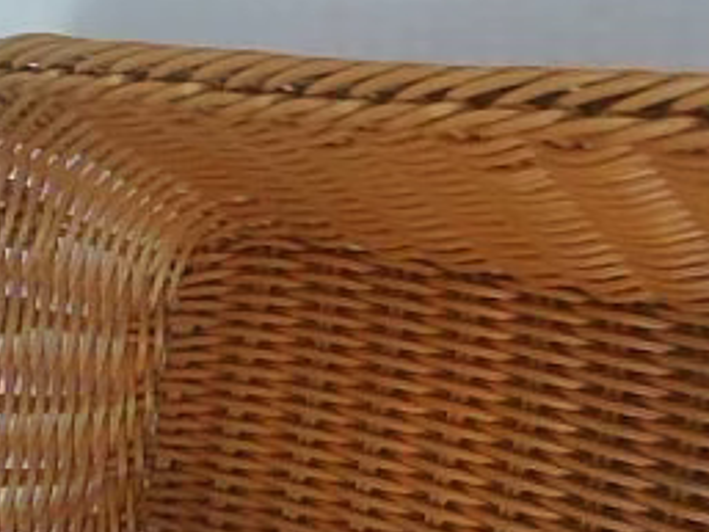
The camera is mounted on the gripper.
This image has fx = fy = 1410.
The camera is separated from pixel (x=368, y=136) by 29.5 centimeters.
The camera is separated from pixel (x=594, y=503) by 32.6 centimeters.
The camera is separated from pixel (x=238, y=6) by 42.3 centimeters.
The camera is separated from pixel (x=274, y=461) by 37.6 centimeters.
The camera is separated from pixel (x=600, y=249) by 30.8 centimeters.
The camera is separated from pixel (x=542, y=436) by 33.6 centimeters.
